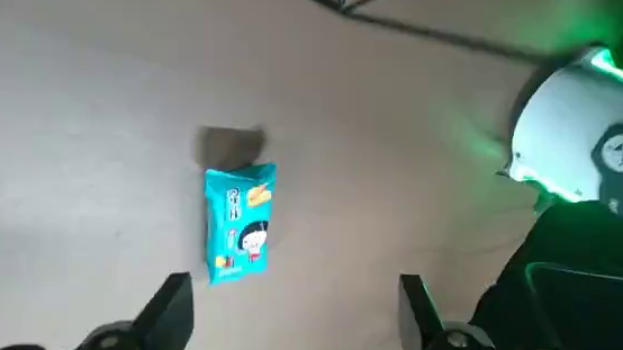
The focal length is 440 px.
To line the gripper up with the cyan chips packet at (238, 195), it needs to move 5.4 centimetres left.
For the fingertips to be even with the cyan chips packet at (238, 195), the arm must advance 16.7 centimetres.
